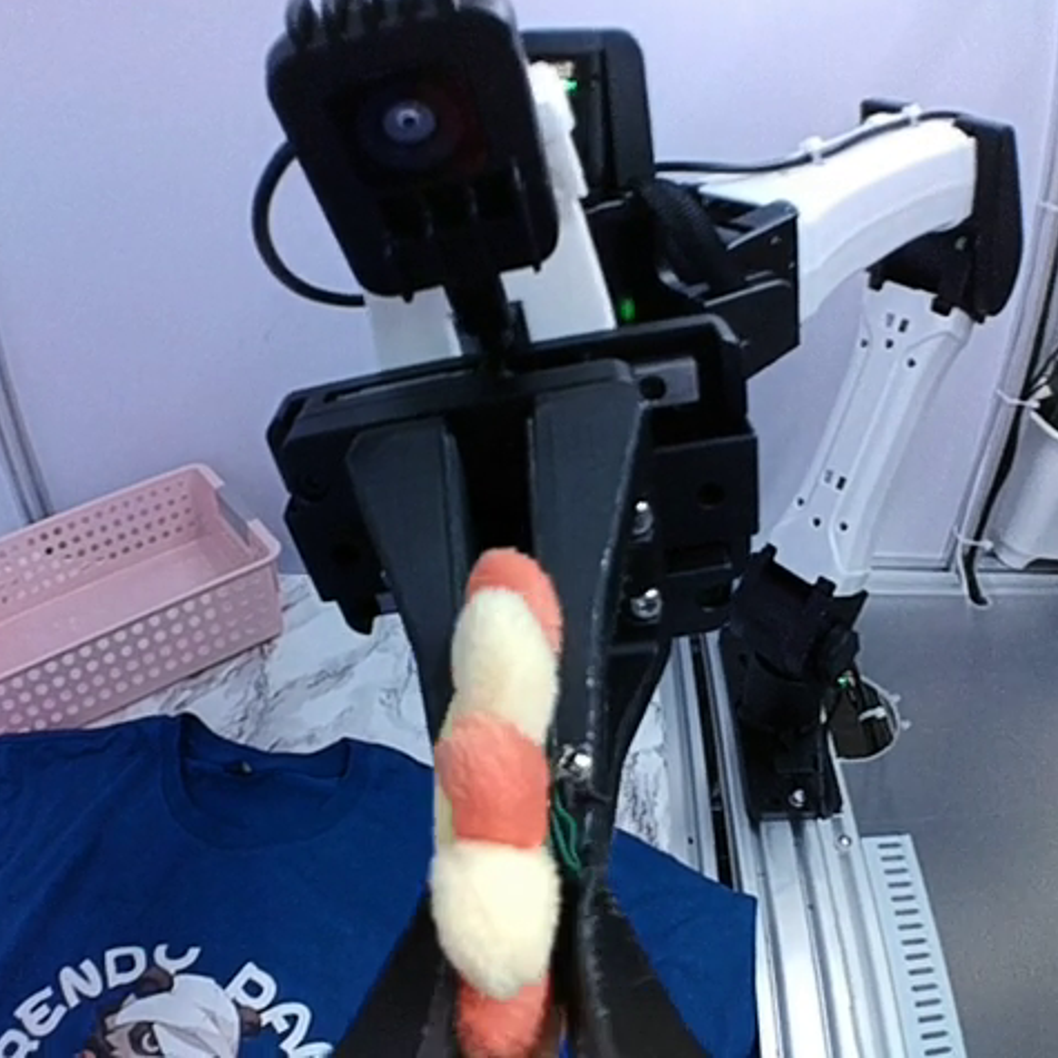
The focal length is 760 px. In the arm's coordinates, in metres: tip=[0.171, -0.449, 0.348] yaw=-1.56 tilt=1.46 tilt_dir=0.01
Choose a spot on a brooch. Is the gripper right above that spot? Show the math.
Brooch: at (491, 814)
Where the gripper would land: (518, 905)
Offset right in the picture ≈ -0.003 m
Offset up in the picture ≈ -0.011 m, ignoring height (the point only appears above the landing spot because of the viewpoint)
Picture right, in the arm's axes = (cos(yaw), sin(yaw)) = (cos(-1.56), sin(-1.56)) = (0.011, -1.000)
Picture up, in the arm's axes = (-sin(yaw), cos(yaw)) = (1.000, 0.011)
Move = offset right * picture right + offset up * picture up = -0.003 * (0.011, -1.000) + (-0.011) * (1.000, 0.011) = (-0.011, 0.003) m
New position = tip + move = (0.171, -0.449) + (-0.011, 0.003) = (0.160, -0.446) m
Distance to move = sqrt((-0.011)^2 + 0.003^2) = 0.011 m
Lined up (within 0.02 m)? 0.011 < 0.02, so yes
